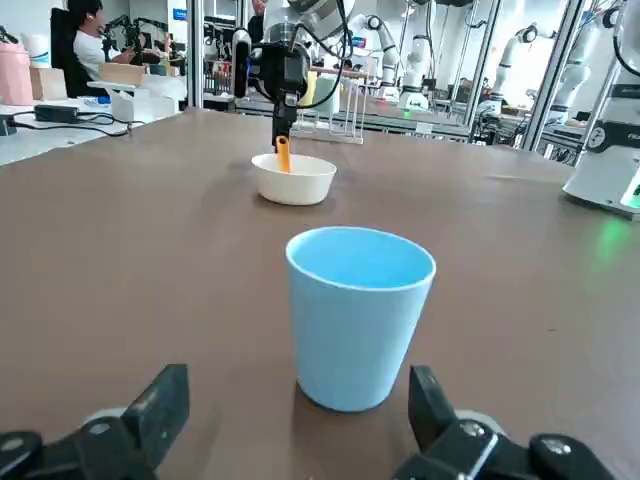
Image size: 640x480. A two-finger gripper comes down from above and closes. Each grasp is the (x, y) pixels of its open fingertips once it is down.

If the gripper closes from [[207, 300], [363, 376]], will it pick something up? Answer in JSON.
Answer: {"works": false, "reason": "slips"}

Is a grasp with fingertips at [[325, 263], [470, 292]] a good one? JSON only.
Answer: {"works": false, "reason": "finger_hits_object"}

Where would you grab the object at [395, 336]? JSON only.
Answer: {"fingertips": [[270, 285], [435, 315]]}

